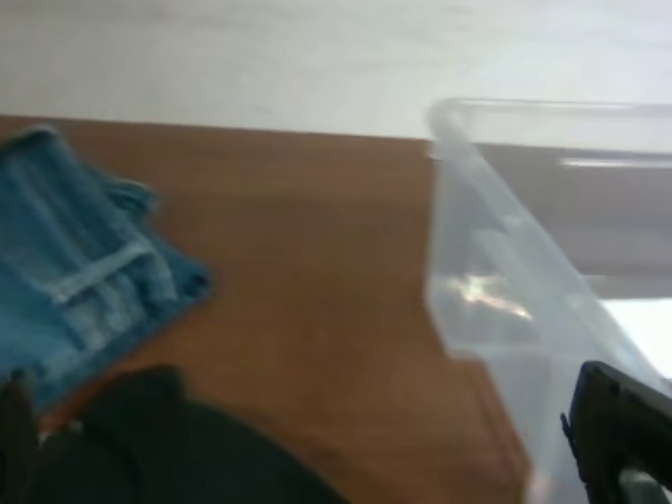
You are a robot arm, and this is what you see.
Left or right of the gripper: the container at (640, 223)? Looks like right.
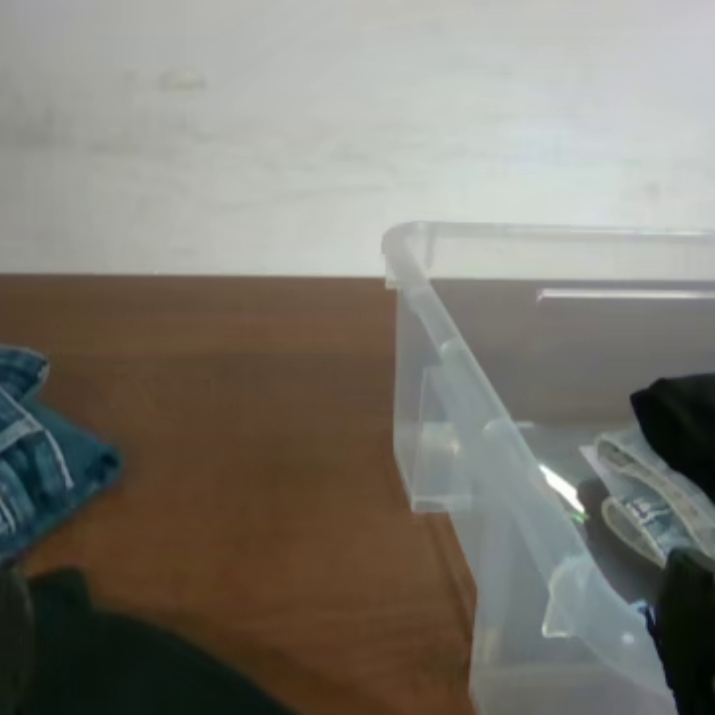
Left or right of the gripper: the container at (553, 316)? Looks like right.
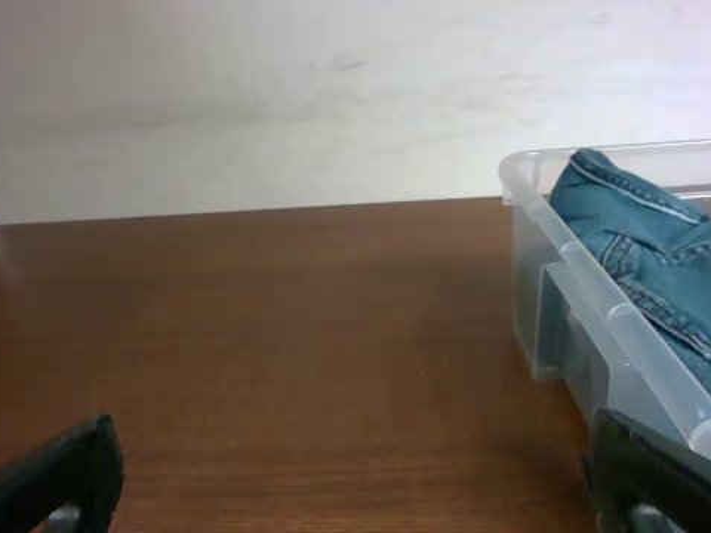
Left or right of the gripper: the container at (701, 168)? Looks like right.
